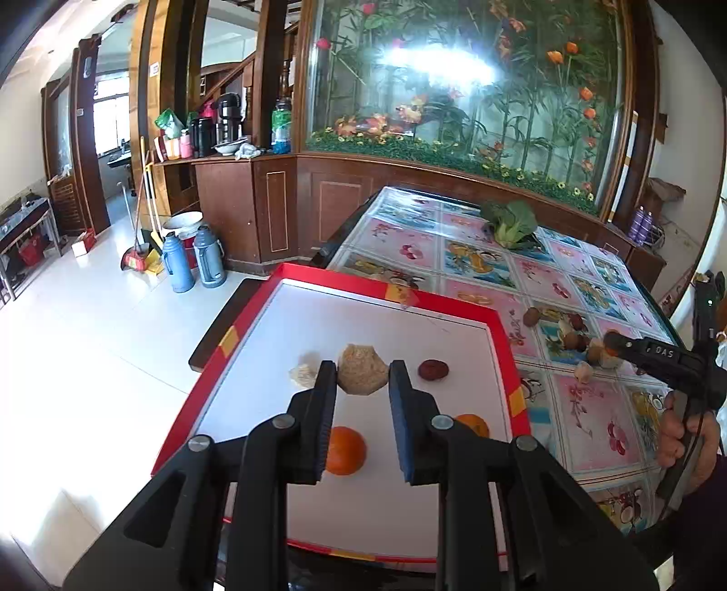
* **the dark red fruit at 433,369 depth estimate:** 23.4 centimetres.
* **more distant of the red-rimmed white tray at 317,277 / the table at 477,268:** The table.
* **the leafy green vegetable at 511,223 z distance from camera:** 48.3 centimetres.
* **pixel 283,408 to the red-rimmed white tray at 317,277 dist:** 15.8 centimetres.
* **pixel 247,341 depth (from camera):** 24.4 centimetres.
